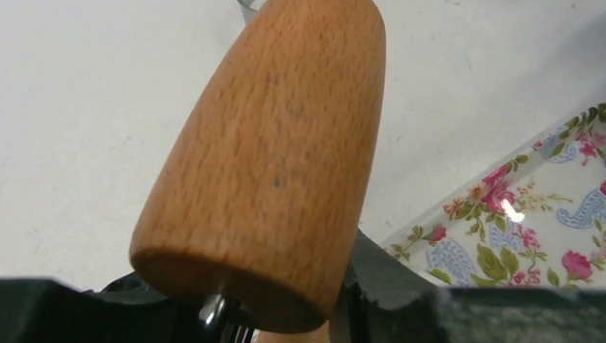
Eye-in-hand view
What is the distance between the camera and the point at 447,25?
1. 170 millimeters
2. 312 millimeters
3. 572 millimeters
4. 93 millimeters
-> 2
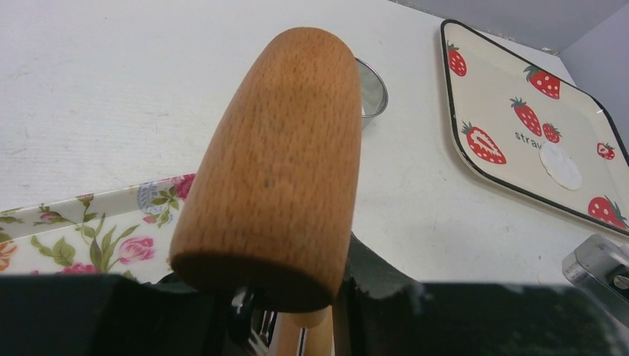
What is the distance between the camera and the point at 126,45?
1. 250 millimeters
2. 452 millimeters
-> 1
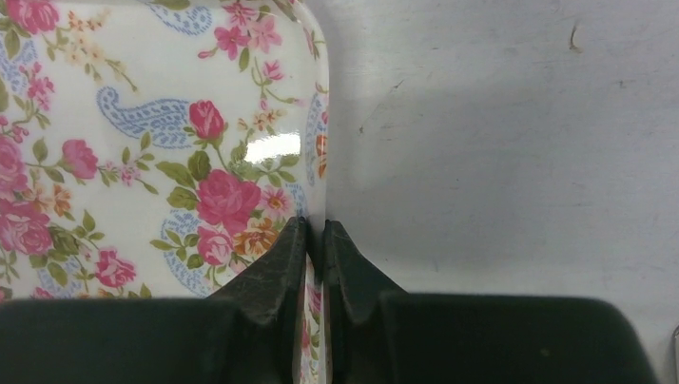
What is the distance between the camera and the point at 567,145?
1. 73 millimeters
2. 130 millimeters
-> 2
